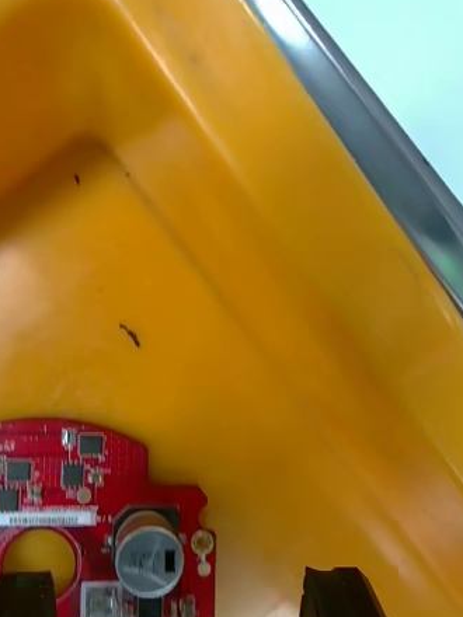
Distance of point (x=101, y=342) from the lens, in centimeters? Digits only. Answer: 14.2
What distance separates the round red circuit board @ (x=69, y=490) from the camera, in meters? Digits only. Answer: 0.138
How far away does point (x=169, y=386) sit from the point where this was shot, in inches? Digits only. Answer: 5.8
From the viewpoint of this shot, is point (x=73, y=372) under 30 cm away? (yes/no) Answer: yes
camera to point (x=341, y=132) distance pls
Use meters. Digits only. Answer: 0.151
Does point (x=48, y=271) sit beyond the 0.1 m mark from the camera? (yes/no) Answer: yes
